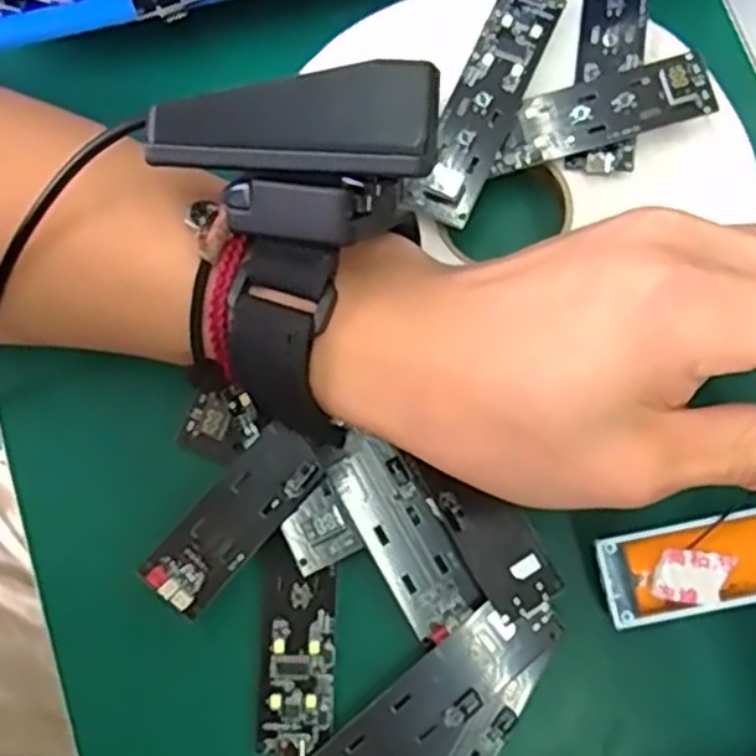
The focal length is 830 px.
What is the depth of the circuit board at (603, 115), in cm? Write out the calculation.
Opposite edges: (491, 170), (717, 104)
True size ≈ 8.0 cm
Size in pixels = √((717 - 491)² + (170 - 104)²) = 235 px
Depth = focal length · true size / size in pixels = 830 · 8.0 / 235 = 28.3 cm
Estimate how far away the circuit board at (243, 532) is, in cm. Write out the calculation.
Opposite edges: (305, 440), (161, 597)
True size ≈ 6.6 cm
Size in pixels = √((305 - 161)² + (597 - 440)²) = 213 px
Depth = focal length · true size / size in pixels = 830 · 6.6 / 213 = 25.7 cm
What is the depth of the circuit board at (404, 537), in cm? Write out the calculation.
Opposite edges: (348, 437), (455, 626)
True size ≈ 6.9 cm
Size in pixels = √((455 - 348)² + (626 - 437)²) = 217 px
Depth = focal length · true size / size in pixels = 830 · 6.9 / 217 = 26.4 cm
